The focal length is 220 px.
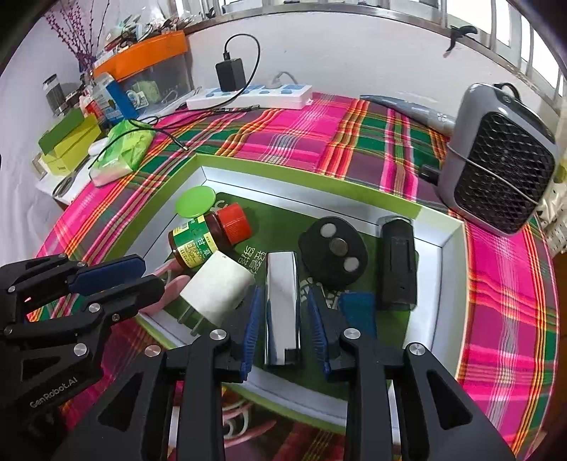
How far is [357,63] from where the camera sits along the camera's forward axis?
358mm

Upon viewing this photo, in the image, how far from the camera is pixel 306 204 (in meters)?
0.180

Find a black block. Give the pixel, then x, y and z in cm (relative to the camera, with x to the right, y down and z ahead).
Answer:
(397,262), at (7.1, 1.5, 12.1)

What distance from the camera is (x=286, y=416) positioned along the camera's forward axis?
0.233ft

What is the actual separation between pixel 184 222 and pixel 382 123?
306 millimetres

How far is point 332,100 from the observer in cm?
33.3

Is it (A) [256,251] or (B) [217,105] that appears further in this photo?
(B) [217,105]

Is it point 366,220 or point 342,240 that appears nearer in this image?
point 342,240

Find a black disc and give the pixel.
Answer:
[333,252]

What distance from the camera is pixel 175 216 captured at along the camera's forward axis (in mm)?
189

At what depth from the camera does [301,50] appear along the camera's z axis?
0.373 meters

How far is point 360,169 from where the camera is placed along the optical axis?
20.3 centimetres

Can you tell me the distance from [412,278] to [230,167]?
16.9cm

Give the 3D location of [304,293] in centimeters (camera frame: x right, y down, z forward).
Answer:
(1.4, 3.6, 13.8)

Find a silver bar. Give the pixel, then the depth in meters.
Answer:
(282, 284), 0.132 meters

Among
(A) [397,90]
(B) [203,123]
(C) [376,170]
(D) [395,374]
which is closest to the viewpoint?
(D) [395,374]

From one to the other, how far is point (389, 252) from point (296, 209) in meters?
0.083

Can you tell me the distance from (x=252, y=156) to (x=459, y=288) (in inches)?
9.22

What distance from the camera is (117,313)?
85 millimetres

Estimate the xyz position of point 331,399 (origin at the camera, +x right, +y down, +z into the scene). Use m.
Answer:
(0.028, 0.093, 0.098)
